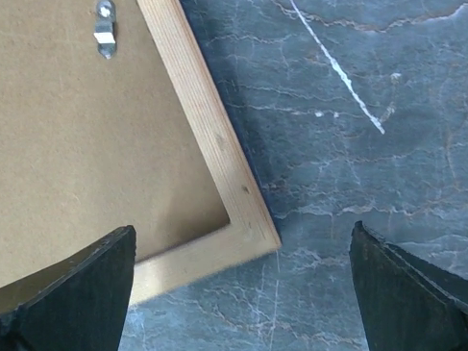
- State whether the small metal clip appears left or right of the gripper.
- Left.
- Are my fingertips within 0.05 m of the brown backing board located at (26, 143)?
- No.
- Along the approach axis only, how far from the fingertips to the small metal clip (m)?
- 0.087 m.
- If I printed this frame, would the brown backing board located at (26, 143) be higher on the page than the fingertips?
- Yes.
